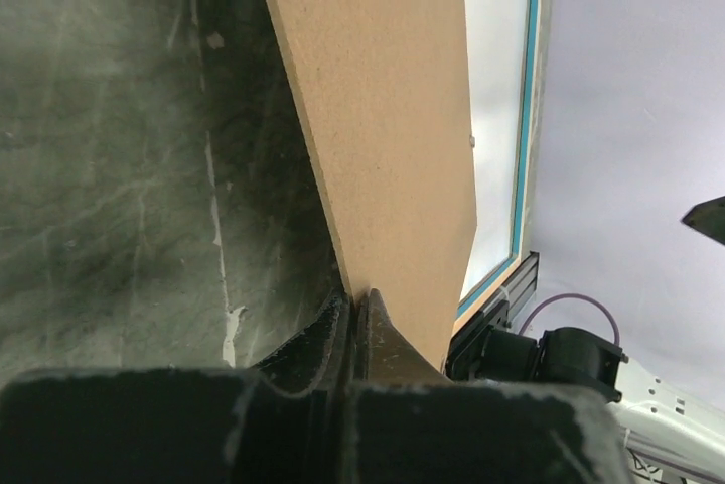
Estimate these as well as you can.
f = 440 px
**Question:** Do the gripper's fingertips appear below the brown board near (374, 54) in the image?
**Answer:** Yes.

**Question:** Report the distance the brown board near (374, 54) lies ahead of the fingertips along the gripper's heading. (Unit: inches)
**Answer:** Something like 2.7 inches.

